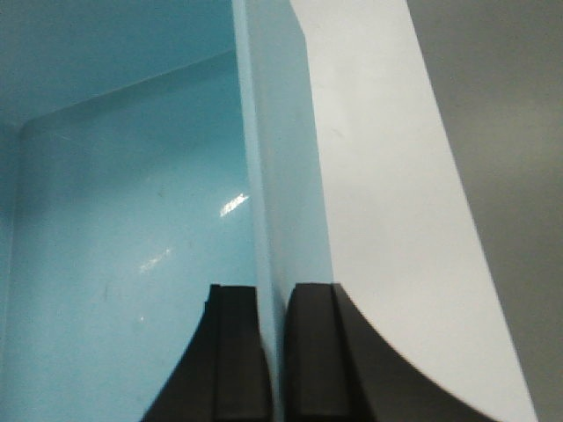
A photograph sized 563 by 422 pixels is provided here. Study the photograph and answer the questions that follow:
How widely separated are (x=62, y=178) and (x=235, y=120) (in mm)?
118

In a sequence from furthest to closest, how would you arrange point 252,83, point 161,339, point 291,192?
point 161,339
point 291,192
point 252,83

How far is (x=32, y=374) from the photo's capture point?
0.811 feet

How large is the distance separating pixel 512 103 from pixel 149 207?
120.3 cm

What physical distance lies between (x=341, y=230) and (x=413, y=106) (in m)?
0.147

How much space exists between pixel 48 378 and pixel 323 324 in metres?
0.212

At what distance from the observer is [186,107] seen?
25.8cm

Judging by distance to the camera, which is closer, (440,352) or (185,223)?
(185,223)

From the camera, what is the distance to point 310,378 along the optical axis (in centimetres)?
8.5

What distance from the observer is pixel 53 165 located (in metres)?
0.280

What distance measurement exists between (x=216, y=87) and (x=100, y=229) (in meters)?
0.108

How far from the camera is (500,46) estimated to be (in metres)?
1.225

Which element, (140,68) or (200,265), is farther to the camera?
(140,68)

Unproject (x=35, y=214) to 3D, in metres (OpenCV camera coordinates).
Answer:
(-0.154, 0.012, 0.276)

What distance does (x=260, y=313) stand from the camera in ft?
0.333

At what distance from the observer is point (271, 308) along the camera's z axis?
0.334ft

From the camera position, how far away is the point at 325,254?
0.284 meters

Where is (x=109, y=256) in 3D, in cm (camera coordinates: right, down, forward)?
(-9.8, 3.4, 25.0)

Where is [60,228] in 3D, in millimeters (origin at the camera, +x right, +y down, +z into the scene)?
(-134, 19, 267)

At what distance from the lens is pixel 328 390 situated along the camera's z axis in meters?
0.082

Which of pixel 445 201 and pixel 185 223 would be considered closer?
pixel 185 223

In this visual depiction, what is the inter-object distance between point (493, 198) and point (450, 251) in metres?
0.827

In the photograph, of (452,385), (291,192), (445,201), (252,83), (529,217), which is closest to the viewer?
(252,83)
